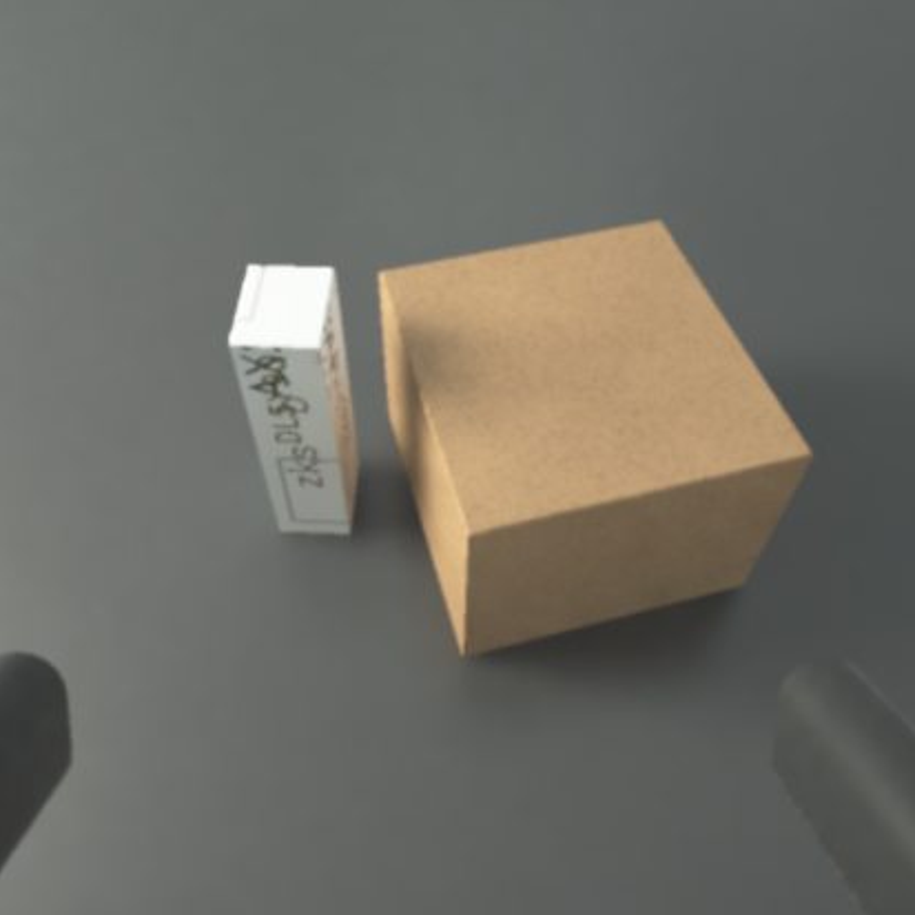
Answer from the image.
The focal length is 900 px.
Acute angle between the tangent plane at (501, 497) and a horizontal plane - 0°
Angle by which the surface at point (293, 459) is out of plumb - 0°
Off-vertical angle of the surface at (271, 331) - 89°
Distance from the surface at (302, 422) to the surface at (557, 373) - 9 centimeters
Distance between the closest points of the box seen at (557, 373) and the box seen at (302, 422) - 2 centimeters
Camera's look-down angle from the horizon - 54°
